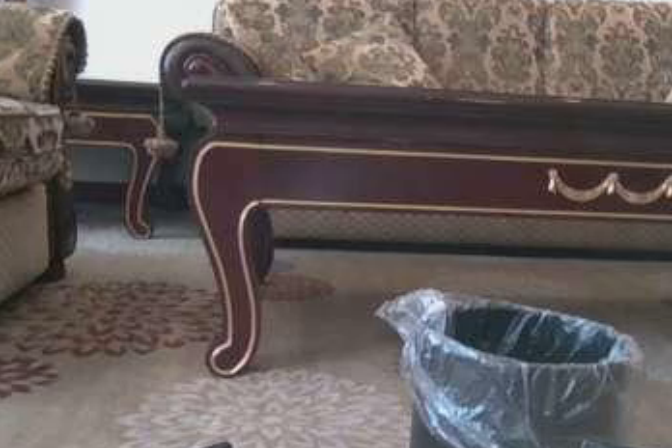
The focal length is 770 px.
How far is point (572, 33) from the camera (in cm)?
302.3
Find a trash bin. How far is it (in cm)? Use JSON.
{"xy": [514, 383], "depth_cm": 68.2}
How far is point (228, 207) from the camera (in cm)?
128.4
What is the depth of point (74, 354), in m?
1.417
